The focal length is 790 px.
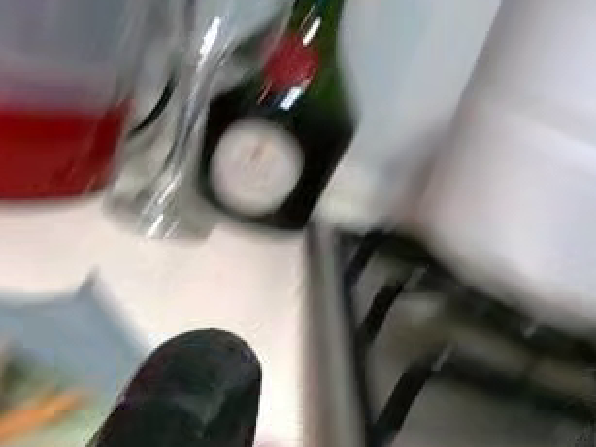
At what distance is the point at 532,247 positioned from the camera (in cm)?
37.7

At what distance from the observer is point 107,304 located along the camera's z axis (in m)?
0.344

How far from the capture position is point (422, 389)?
12.52 inches

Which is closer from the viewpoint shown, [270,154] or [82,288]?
[82,288]

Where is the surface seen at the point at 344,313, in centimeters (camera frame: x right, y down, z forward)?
(2.4, 4.6, 39.9)

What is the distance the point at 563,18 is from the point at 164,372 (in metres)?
0.350

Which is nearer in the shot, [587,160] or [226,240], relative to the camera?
[587,160]

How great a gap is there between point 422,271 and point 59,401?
0.268 meters

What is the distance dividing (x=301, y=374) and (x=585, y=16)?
0.214 m

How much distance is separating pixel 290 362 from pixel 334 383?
0.117 feet

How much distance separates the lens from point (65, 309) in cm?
31.7

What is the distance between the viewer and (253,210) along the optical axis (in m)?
0.495

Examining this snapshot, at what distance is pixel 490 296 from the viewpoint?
39.9 centimetres

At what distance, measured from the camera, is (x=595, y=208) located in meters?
0.364

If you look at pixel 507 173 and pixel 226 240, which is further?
pixel 226 240

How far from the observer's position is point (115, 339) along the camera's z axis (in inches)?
12.13

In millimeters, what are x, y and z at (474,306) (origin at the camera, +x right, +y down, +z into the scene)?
(94, 44, 412)

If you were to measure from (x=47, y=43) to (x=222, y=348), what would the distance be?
13.33 inches

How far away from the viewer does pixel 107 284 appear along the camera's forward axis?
0.367 m

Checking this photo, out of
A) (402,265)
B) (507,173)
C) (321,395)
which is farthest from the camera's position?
(402,265)

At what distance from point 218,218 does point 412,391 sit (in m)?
0.219

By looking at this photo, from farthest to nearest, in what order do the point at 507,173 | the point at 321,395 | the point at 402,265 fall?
1. the point at 402,265
2. the point at 507,173
3. the point at 321,395

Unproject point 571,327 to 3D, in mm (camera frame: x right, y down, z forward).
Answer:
(136, 51, 379)
